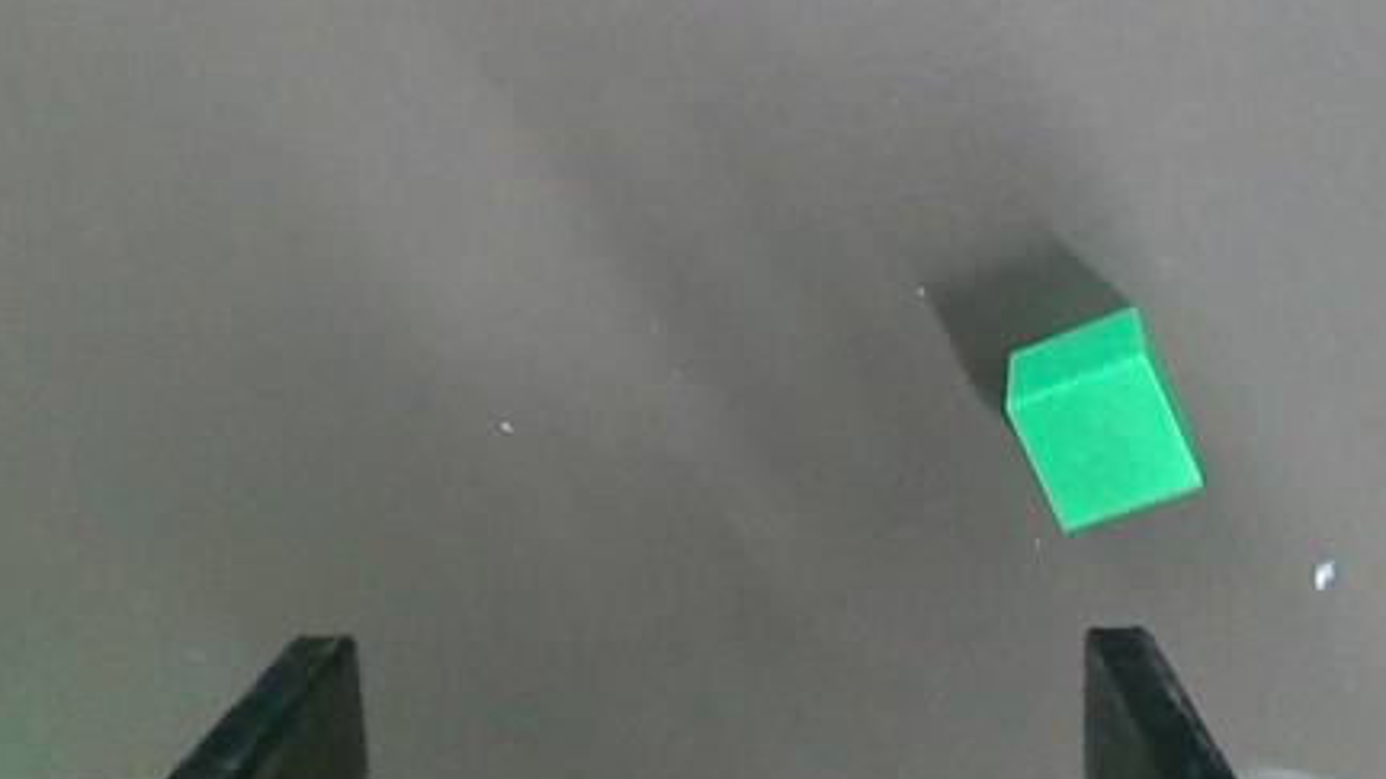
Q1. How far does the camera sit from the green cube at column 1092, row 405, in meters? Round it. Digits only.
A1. 0.29

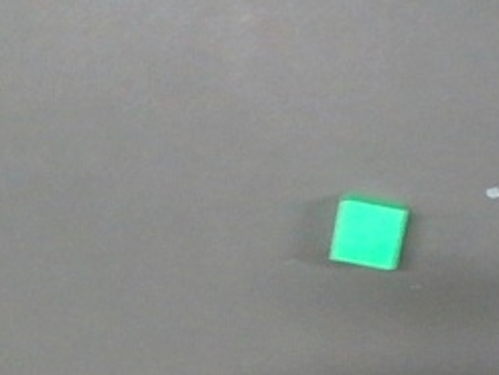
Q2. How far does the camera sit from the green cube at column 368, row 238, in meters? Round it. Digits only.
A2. 0.46

